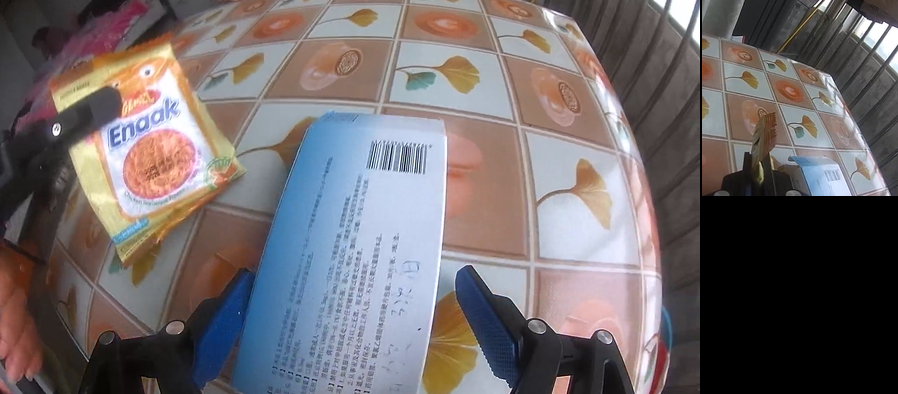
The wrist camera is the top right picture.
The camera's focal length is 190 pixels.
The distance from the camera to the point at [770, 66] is 43.1 cm.
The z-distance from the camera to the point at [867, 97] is 118.4 cm.
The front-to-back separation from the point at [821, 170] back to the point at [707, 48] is 12.1 cm.
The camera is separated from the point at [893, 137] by 100.2 cm.
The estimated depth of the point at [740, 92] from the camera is 30.3 cm.
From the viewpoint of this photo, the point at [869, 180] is 32.1 cm away.
